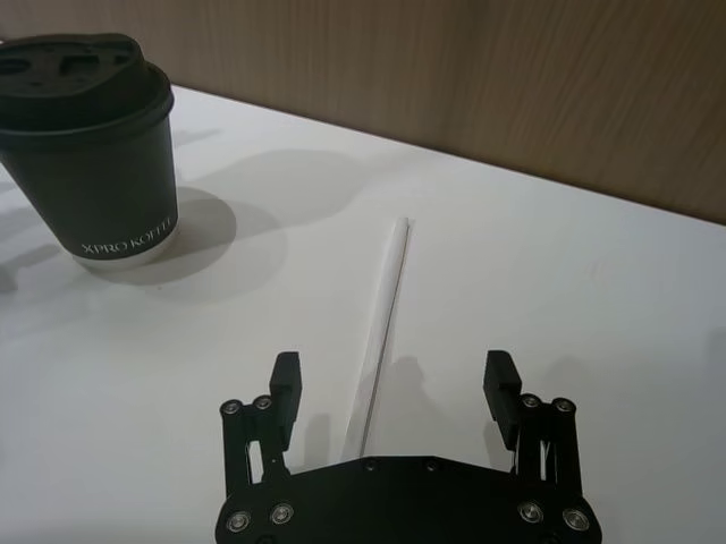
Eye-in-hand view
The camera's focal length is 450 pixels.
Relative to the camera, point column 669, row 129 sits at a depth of 32 centimeters.
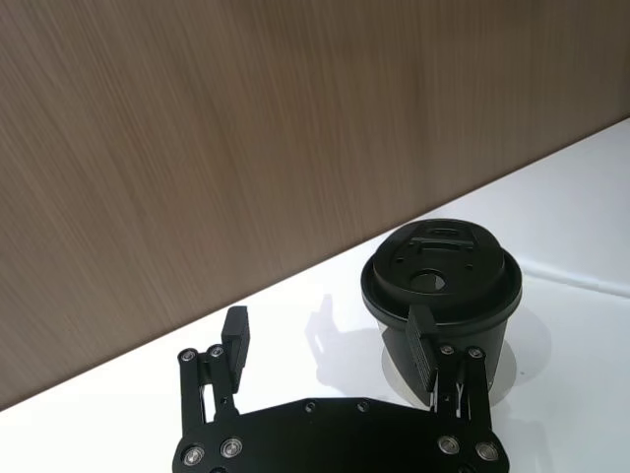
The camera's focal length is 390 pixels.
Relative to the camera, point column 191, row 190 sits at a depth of 34 centimeters.
